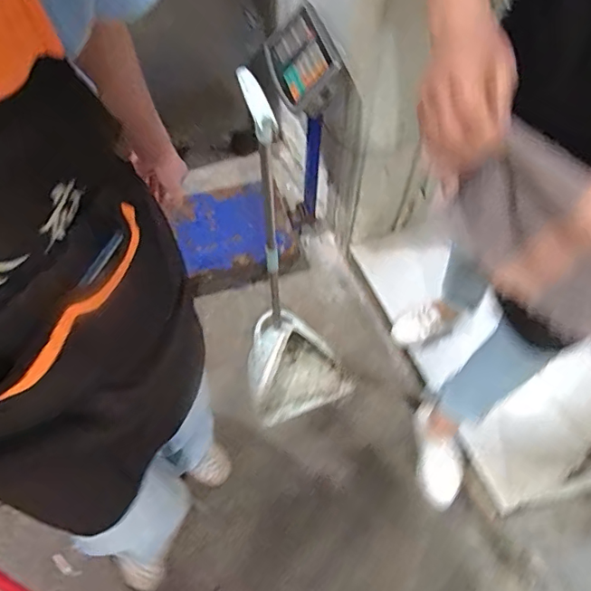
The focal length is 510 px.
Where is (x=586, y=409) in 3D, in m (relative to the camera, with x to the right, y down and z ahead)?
(0.677, 0.266, 1.180)

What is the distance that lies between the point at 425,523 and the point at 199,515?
52.5 cm

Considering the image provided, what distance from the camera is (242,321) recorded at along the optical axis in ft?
4.93

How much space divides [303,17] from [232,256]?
2.128 feet

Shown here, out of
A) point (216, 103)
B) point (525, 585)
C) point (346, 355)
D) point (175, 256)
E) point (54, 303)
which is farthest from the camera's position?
point (216, 103)

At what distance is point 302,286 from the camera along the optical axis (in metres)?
1.60

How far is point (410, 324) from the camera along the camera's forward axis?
1.36 metres

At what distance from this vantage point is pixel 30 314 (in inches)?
16.18

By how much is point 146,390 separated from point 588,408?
1.04m

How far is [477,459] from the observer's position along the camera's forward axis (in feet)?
3.89

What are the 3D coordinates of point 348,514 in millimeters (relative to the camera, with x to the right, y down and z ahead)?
(126, 515, 1190)

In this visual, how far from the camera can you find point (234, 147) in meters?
1.75

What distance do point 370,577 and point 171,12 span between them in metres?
1.67

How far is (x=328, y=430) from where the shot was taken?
1289mm

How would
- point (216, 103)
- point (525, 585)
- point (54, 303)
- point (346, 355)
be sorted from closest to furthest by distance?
point (54, 303) < point (525, 585) < point (346, 355) < point (216, 103)

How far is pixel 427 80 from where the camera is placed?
0.41 m

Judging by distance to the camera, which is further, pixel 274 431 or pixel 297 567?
pixel 274 431

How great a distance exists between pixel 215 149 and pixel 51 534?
4.085 ft

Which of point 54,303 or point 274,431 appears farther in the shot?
point 274,431

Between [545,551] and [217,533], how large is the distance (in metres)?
0.71

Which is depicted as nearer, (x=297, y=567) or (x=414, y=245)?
(x=297, y=567)

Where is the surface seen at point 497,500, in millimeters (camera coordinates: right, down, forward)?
(454, 460, 1140)

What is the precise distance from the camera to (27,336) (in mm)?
414
